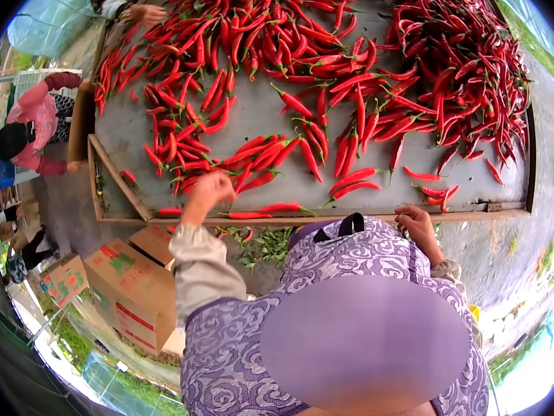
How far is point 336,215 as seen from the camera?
584 millimetres

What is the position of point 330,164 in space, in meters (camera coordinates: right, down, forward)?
(0.138, -0.113, 0.536)

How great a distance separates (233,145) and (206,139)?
86mm

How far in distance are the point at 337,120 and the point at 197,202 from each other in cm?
40.1

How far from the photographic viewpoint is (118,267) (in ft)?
2.799

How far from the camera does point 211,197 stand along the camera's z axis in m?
0.453

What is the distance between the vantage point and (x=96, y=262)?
80.9 centimetres

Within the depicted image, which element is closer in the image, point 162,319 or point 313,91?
point 313,91

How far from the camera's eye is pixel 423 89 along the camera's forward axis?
422 mm

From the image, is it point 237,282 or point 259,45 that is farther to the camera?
point 259,45

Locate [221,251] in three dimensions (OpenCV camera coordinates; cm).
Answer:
(-12.2, 9.5, 44.9)

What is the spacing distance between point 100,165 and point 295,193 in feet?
3.023

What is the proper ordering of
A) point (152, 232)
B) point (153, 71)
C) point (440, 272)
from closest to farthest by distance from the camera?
point (440, 272), point (153, 71), point (152, 232)

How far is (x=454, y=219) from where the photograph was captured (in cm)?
46.3

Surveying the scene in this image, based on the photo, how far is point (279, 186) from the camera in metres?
0.575

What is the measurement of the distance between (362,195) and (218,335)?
475 millimetres

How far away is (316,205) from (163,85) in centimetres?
62.9

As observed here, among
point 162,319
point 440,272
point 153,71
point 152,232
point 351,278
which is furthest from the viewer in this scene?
point 152,232

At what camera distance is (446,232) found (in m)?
1.251

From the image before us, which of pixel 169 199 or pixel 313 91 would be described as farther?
pixel 169 199

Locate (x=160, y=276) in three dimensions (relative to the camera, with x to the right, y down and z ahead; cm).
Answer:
(-59.7, 35.3, 93.7)

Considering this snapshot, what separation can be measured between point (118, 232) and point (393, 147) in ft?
7.440

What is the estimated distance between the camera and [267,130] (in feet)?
1.815
